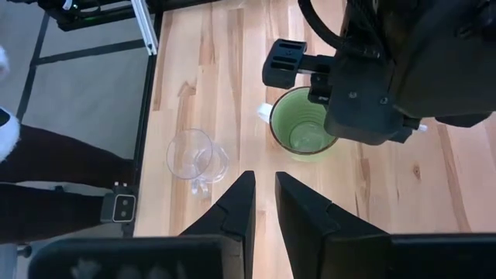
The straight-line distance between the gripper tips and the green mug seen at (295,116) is 26 cm.
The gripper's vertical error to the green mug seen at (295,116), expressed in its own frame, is 4 cm down.
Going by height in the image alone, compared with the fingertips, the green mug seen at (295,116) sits higher.
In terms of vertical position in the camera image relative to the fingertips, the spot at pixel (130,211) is further down.
